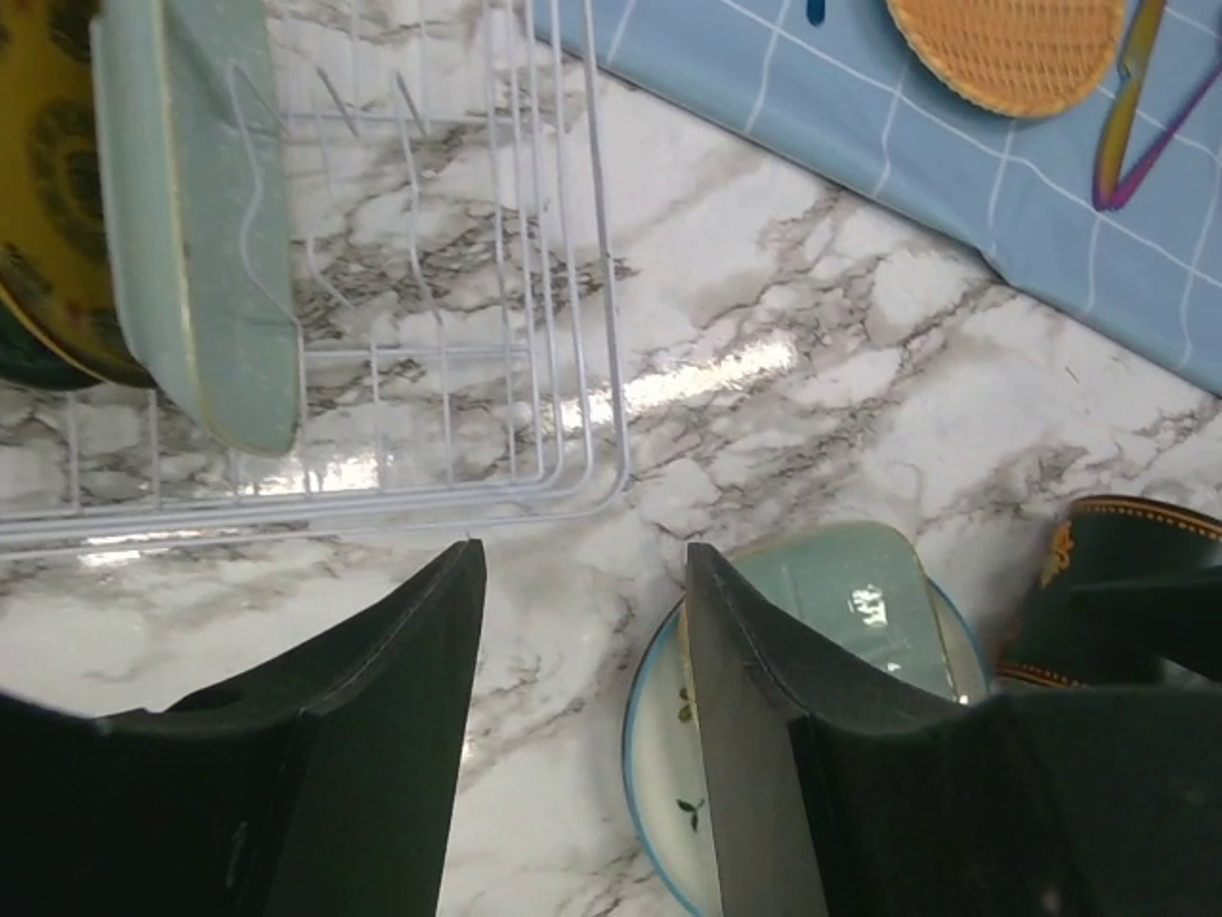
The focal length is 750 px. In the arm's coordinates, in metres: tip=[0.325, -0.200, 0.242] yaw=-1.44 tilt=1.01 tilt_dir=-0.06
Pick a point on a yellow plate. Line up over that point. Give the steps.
Yellow plate: at (52, 237)
Where the gripper would land: (473, 553)
Offset right in the image ≈ -0.145 m
Offset up in the image ≈ 0.103 m
Image right, in the arm's axes = (cos(yaw), sin(yaw)) = (cos(-1.44), sin(-1.44)) = (0.130, -0.991)
Image up, in the arm's axes = (-sin(yaw), cos(yaw)) = (0.991, 0.130)
Move = offset right × image right + offset up × image up = -0.145 × (0.130, -0.991) + 0.103 × (0.991, 0.130) = (0.083, 0.157) m
New position = tip + move = (0.325, -0.200) + (0.083, 0.157) = (0.408, -0.043) m
Distance to move = √(0.083² + 0.157²) = 0.178 m
Lined up already (within 0.02 m)? 0.178 ≥ 0.02, so no
